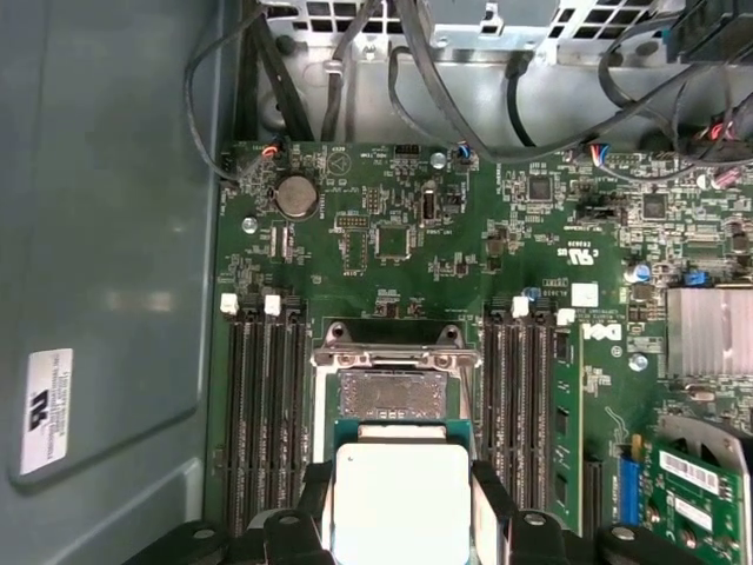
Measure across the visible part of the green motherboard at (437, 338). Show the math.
True span ≈ 22.5 cm
Endpoints: (212, 338), (667, 340)
Span in pixels = √((667 − 212)² + (340 − 338)²) = 455 px
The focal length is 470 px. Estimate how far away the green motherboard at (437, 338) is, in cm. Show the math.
Distance = focal length × true span ÷ span in pixels = 470 × 22.5 ÷ 455 = 23.2 cm
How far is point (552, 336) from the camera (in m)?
0.22
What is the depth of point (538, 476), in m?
0.22
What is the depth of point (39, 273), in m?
0.11
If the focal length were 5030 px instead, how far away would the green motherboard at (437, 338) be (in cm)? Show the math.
Distance = focal length × true span ÷ span in pixels = 5030 × 22.5 ÷ 455 = 248.7 cm
